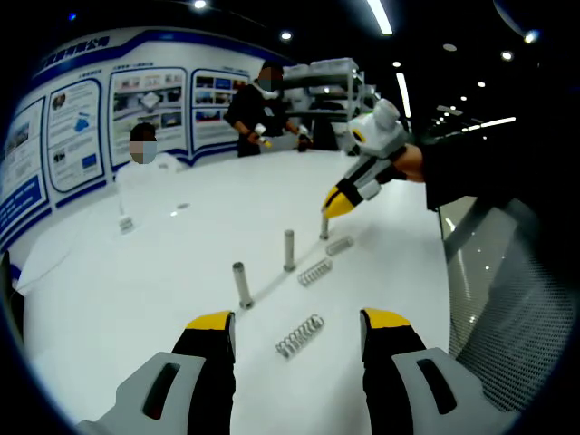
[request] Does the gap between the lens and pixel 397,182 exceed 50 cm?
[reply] Yes.
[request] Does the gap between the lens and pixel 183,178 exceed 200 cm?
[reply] No.
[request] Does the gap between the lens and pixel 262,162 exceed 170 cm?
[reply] No.
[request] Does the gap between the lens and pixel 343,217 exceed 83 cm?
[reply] No.
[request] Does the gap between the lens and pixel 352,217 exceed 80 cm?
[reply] No.
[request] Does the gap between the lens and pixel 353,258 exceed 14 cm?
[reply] Yes.
